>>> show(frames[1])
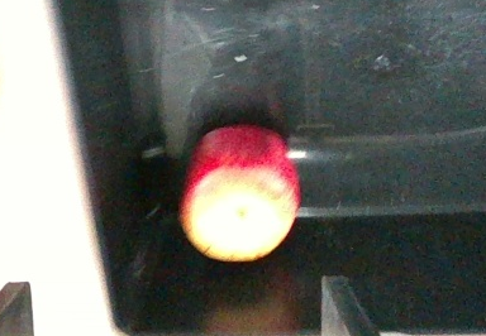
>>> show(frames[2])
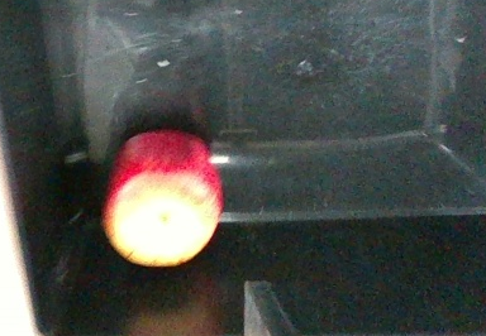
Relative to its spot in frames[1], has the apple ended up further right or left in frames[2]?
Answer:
left
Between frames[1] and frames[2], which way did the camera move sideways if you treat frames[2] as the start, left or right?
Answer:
left
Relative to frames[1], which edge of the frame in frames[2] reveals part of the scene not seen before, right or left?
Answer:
right
